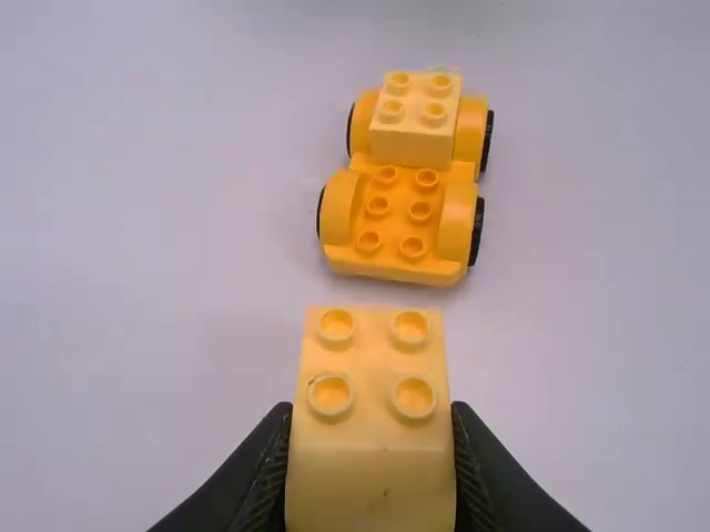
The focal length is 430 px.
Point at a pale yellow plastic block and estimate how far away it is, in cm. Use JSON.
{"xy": [371, 446], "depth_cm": 8.2}
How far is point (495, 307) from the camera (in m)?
0.164
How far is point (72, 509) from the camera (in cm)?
14.3
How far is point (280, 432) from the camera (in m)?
0.078
